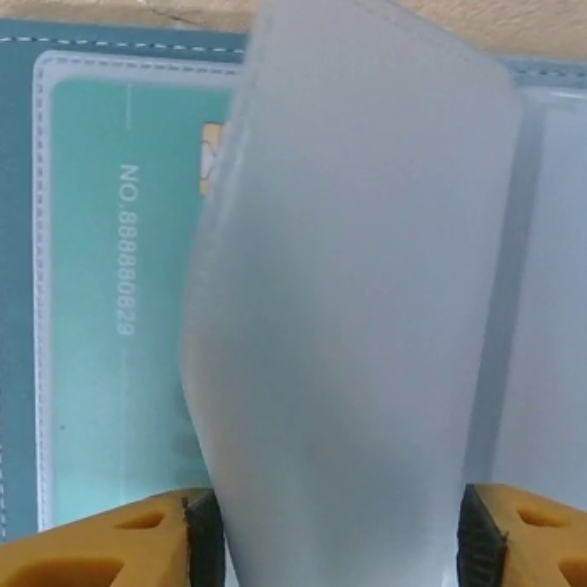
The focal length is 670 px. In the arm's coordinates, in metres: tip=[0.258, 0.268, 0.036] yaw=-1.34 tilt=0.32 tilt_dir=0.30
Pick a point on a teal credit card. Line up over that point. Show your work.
Teal credit card: at (124, 300)
Where the gripper would land: (343, 497)
Gap right in the picture ≈ -0.037 m
Gap up in the picture ≈ 0.028 m
Picture right, in the arm's axes = (cos(yaw), sin(yaw)) = (cos(-1.34), sin(-1.34)) = (0.229, -0.973)
Picture up, in the arm's axes = (-sin(yaw), cos(yaw)) = (0.973, 0.229)
Move = gap right × picture right + gap up × picture up = -0.037 × (0.229, -0.973) + 0.028 × (0.973, 0.229) = (0.019, 0.042) m
New position = tip + move = (0.258, 0.268) + (0.019, 0.042) = (0.277, 0.310) m
Distance to move = √(0.019² + 0.042²) = 0.046 m
Already lined up (within 0.02 m)? 0.046 ≥ 0.02, so no
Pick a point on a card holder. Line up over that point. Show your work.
Card holder: at (0, 283)
Where the gripper would land: (343, 497)
Gap right in the picture ≈ -0.057 m
Gap up in the picture ≈ 0.030 m
Picture right, in the arm's axes = (cos(yaw), sin(yaw)) = (cos(-1.34), sin(-1.34)) = (0.229, -0.973)
Picture up, in the arm's axes = (-sin(yaw), cos(yaw)) = (0.973, 0.229)
Move = gap right × picture right + gap up × picture up = -0.057 × (0.229, -0.973) + 0.030 × (0.973, 0.229) = (0.016, 0.062) m
New position = tip + move = (0.258, 0.268) + (0.016, 0.062) = (0.274, 0.330) m
Distance to move = √(0.016² + 0.062²) = 0.064 m
Already lined up (within 0.02 m)? 0.064 ≥ 0.02, so no
